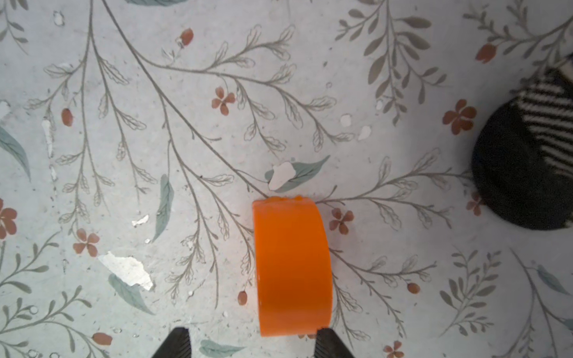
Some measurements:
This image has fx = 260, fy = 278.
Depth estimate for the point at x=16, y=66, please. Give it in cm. 11.7 centimetres
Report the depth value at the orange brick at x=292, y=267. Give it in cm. 11.2 centimetres
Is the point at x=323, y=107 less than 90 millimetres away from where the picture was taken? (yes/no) No
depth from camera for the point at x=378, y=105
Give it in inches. 5.9 inches
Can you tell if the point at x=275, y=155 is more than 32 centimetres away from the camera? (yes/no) No
